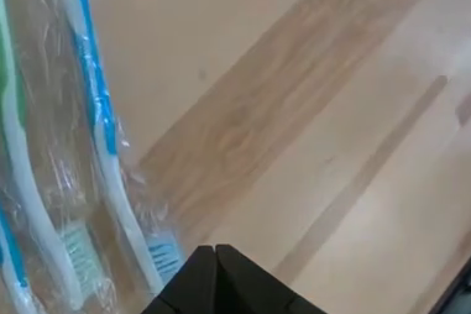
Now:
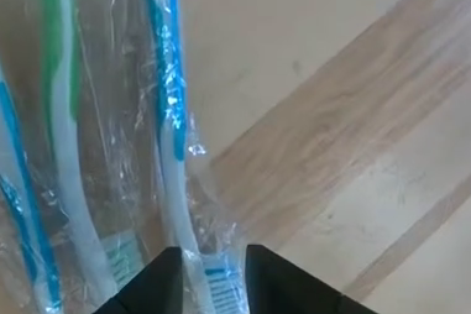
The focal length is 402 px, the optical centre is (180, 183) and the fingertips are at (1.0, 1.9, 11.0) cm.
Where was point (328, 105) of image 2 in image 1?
[235, 105]
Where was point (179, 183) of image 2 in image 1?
[116, 174]
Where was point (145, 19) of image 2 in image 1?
[70, 47]
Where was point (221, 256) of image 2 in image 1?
[159, 234]
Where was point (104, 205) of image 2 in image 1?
[53, 195]
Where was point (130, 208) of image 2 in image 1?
[75, 196]
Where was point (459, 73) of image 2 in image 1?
[341, 74]
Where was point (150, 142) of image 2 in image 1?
[86, 142]
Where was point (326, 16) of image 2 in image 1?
[221, 34]
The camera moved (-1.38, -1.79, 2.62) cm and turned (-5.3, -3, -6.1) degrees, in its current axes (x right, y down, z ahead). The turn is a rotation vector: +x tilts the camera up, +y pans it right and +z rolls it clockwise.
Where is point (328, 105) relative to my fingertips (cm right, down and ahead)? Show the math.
Match in image 1: (235, 105)
Lens distortion: small
Without the rotation = (235, 105) rotated by (5.3, 3, 6.1) degrees = (268, 72)
Shift in x = 268 − 328 = -60 px
Pixels from centre = 268 − 180 = 88 px
Depth = (focal length × move right − pixels from centre × move ahead) / shift = (402 × (-1.38) − 88 × 2.62) / (-60) = (-554.76 − 230.56) / (-60) = -785.32 / (-60) = 13.1 cm
Right of the camera = (x − centre x) × depth / focal length = (328 − 180) × 13.1 / 402 = 4.8 cm
Down from the camera = (y − centre y) × depth / focal length = (105 − 183) × 13.1 / 402 = -2.5 cm
Offset = (right, down, depth) − fingertips = (4.8, -2.5, 13.1) − (1.0, 1.9, 11.0) = (3.8, -4.4, 2.1) cm
Is that point where the fingertips would close? no
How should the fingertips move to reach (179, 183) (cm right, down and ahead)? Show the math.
Match in image 1: (116, 174)
Lens distortion: small
Without the rotation = (116, 174) rotated by (5.3, 3, 6.1) degrees = (140, 131)
Shift in y = 131 − 183 = -52 px
Pixels from centre = 131 − 183 = -52 px
Depth = (focal length × move down − pixels from centre × move ahead) / shift = (402 × (-1.79) − (-52) × 2.62) / (-52) = (-719.58 − (-136.24)) / (-52) = -583.34 / (-52) = 11.2 cm
Right of the camera = (x − centre x) × depth / focal length = (179 − 180) × 11.2 / 402 = 0.0 cm
Down from the camera = (y − centre y) × depth / focal length = (183 − 183) × 11.2 / 402 = 0.0 cm
Offset = (right, down, depth) − fingertips = (0.0, 0.0, 11.2) − (1.0, 1.9, 11.0) = (-1.0, -1.9, 0.2) cm
Is that point where the fingertips would close? maybe
